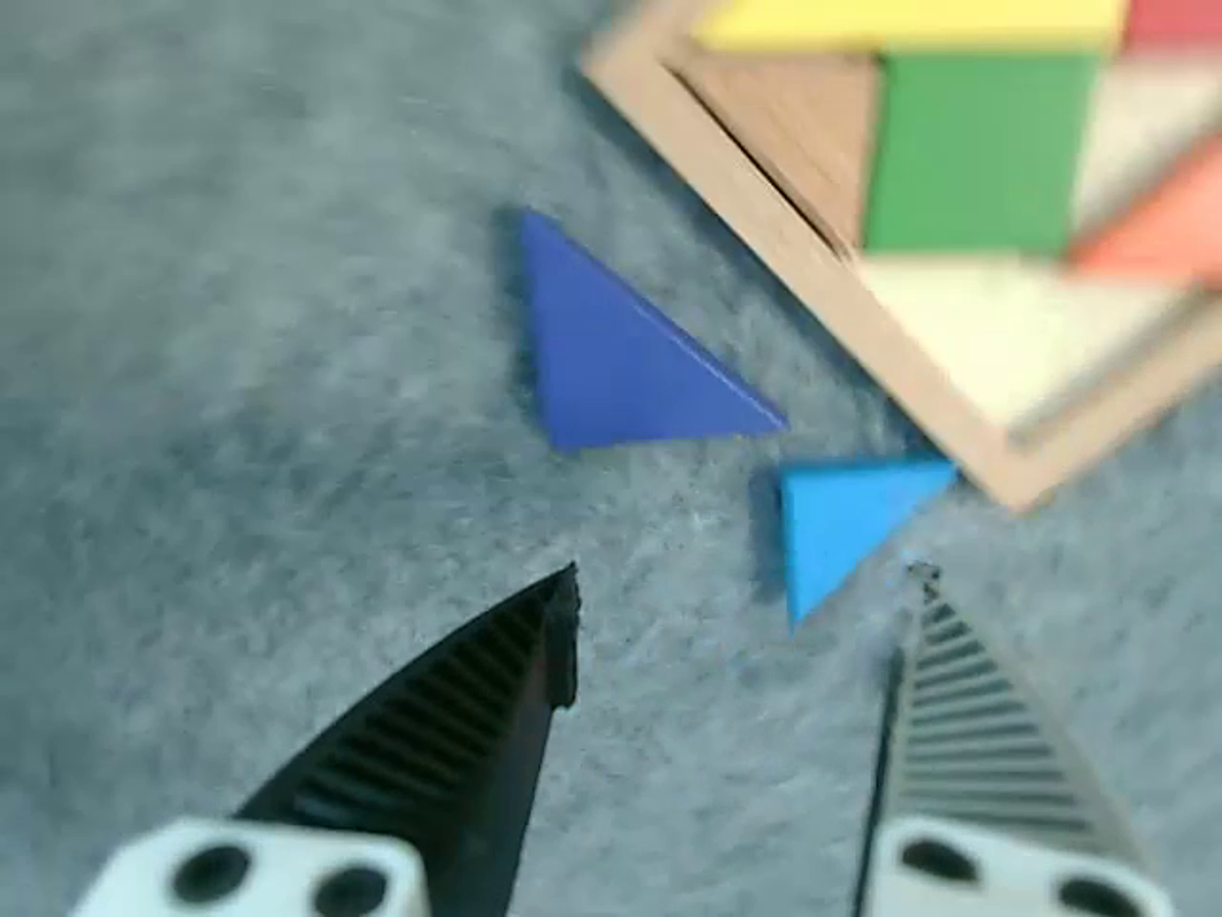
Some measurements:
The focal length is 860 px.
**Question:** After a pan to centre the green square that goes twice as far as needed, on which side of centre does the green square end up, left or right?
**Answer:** Left.

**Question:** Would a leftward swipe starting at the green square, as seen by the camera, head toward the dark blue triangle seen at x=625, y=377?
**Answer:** Yes.

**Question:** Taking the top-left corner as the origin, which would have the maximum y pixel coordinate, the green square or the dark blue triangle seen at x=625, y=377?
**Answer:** The dark blue triangle.

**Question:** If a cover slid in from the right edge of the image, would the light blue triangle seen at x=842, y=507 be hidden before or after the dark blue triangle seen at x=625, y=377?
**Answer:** Before.

